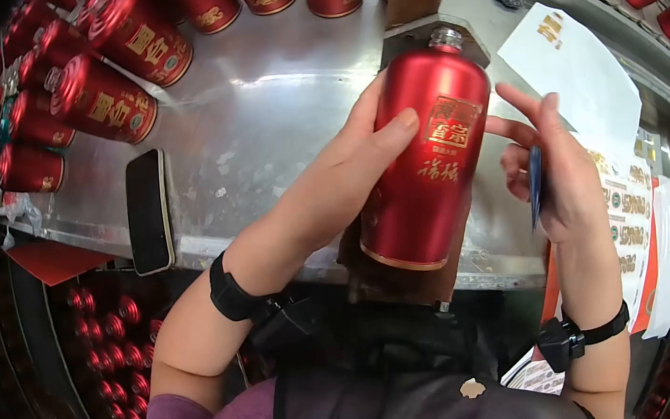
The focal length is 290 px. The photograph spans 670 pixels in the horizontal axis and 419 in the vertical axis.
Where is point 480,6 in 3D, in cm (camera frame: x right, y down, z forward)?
(18.9, -30.3, 31.1)

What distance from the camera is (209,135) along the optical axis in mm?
336

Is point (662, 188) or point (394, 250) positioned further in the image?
point (662, 188)

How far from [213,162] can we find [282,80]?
0.416 ft

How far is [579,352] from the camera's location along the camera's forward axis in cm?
18.3

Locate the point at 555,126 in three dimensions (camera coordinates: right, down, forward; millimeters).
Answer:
(155, -65, 161)

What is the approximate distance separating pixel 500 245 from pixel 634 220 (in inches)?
9.91

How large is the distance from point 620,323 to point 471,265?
0.601 feet

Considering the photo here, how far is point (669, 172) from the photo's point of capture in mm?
312

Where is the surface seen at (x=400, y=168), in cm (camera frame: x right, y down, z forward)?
(4.5, -2.8, 19.7)

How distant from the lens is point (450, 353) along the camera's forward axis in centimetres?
27.9

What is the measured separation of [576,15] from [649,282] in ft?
1.622

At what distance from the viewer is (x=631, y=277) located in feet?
0.846

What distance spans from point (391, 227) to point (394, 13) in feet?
0.573

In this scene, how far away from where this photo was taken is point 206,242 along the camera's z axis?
322 millimetres

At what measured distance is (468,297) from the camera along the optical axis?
0.403m

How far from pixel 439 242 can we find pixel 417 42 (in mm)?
169

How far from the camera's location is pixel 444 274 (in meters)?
0.252

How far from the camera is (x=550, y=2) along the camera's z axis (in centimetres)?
29.3
